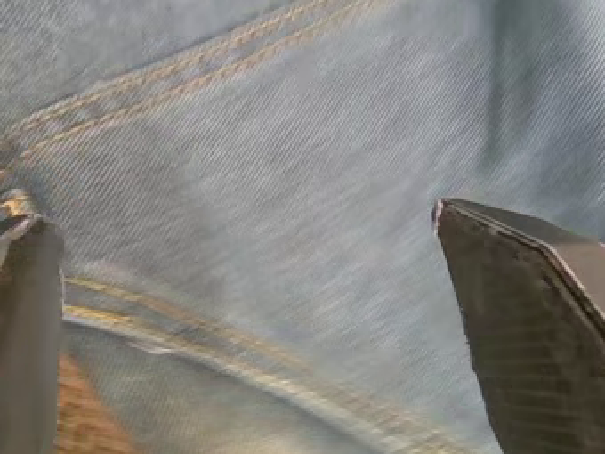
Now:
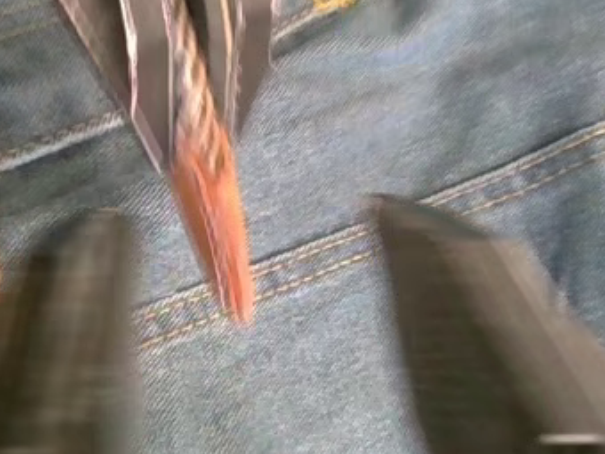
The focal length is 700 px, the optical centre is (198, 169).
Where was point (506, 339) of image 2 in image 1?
on the gripper
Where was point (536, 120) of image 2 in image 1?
out of view
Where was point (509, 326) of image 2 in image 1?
on the gripper
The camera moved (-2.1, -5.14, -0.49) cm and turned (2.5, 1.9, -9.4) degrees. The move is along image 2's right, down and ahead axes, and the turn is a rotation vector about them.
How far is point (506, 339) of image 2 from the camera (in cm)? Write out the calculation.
Same point in image 1: it moves with the camera, so can't triangulate
Depth by eye ≈ 6.6 cm
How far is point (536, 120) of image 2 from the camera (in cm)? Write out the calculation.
Same point in image 1: out of view, so can't triangulate
Depth by eye ≈ 21.2 cm
